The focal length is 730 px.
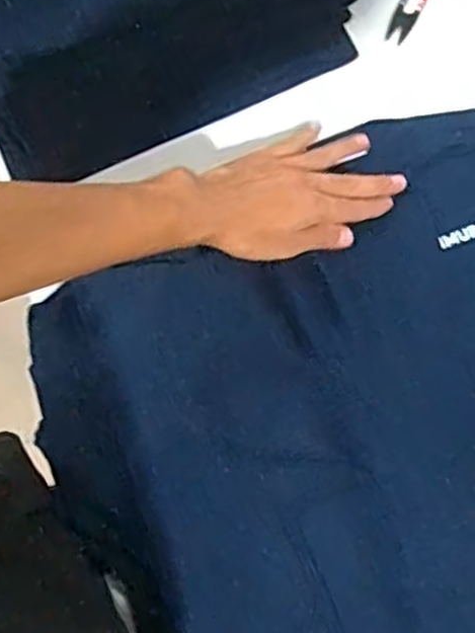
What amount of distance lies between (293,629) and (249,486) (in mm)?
110

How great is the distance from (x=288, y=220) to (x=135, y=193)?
0.418ft

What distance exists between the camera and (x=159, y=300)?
608 mm

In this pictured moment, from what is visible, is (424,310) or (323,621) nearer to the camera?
(323,621)

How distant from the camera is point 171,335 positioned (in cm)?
60.9

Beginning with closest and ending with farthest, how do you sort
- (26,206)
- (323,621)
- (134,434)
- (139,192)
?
1. (26,206)
2. (139,192)
3. (323,621)
4. (134,434)

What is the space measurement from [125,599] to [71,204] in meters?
0.299

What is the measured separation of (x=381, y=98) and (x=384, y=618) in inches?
17.76

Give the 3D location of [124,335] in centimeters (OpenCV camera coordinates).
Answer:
(-9.1, 1.5, 60.8)

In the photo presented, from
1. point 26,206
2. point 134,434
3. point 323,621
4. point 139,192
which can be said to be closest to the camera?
point 26,206

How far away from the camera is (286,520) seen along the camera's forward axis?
57.9 cm

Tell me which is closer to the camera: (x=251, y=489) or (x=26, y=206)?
(x=26, y=206)

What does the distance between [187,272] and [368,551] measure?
0.267 metres

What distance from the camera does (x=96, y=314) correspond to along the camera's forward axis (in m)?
0.607

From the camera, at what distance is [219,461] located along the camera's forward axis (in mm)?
598

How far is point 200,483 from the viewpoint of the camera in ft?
1.948

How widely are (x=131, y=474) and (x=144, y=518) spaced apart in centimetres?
3.5

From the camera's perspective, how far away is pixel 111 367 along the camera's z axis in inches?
23.90

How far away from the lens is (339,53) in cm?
67.2

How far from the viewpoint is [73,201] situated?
45.7 centimetres

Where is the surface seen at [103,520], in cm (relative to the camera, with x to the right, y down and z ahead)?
(-10.2, 15.8, 58.5)

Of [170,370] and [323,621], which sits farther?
[170,370]

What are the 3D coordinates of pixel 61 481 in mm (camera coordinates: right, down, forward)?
(-136, 128, 591)
